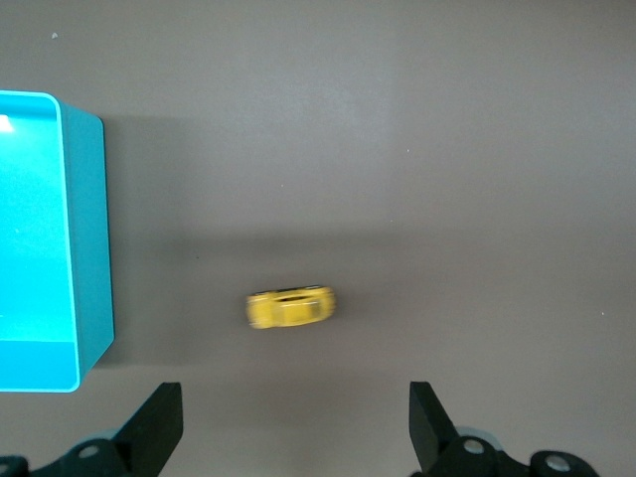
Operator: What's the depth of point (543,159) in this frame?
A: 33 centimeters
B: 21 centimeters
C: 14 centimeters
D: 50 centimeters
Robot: D: 50 centimeters
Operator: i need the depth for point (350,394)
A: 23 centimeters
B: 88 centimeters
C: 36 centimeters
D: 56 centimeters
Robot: D: 56 centimeters
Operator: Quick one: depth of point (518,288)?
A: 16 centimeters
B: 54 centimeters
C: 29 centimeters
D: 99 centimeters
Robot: B: 54 centimeters
